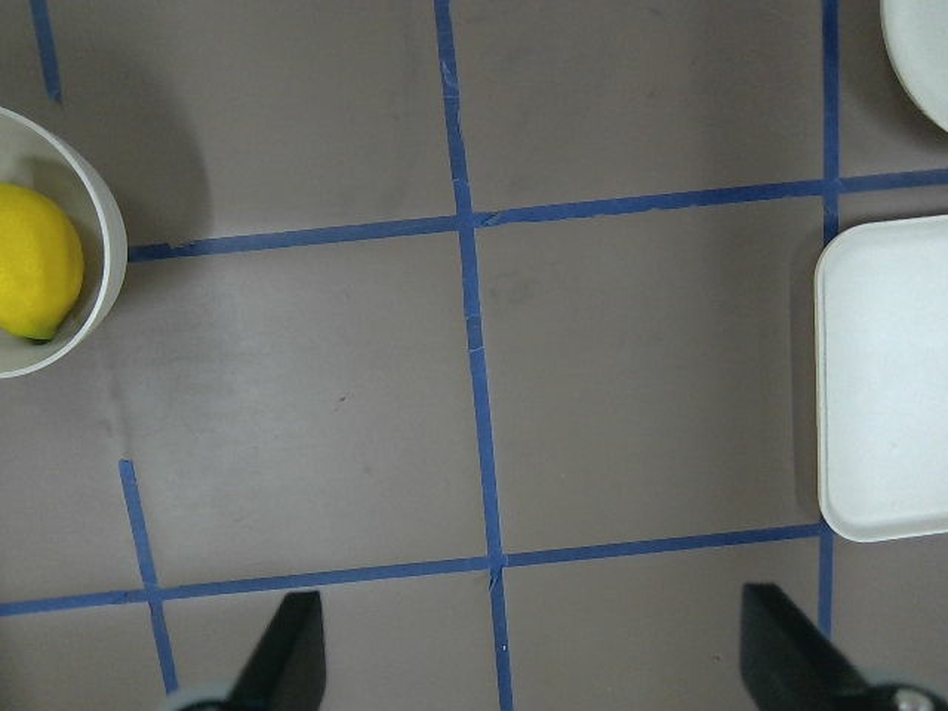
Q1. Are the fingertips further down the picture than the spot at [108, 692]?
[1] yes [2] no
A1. 2

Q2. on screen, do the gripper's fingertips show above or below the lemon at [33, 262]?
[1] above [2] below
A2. 2

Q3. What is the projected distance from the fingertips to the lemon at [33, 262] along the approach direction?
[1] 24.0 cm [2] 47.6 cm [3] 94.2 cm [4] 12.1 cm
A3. 1

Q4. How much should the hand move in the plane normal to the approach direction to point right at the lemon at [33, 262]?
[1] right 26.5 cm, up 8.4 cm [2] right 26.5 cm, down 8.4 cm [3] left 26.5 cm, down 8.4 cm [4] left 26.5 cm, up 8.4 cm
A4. 4

